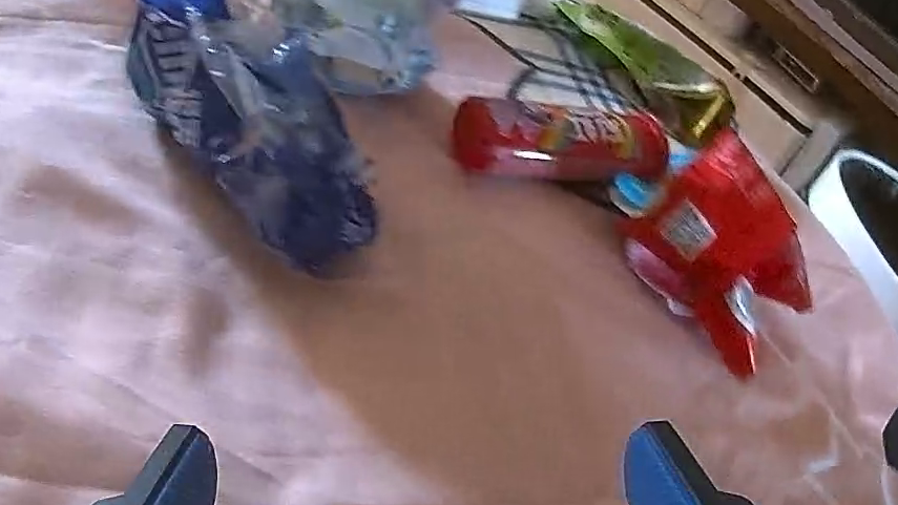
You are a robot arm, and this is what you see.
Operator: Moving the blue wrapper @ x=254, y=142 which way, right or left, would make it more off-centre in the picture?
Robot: left
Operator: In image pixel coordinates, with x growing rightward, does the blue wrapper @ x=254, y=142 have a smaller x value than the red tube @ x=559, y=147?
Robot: yes
